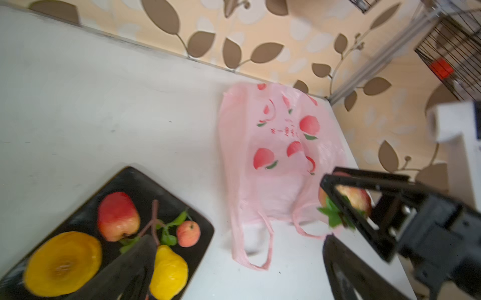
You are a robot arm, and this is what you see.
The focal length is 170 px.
fingertip-to-pink plastic bag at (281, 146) distance: 0.335 m
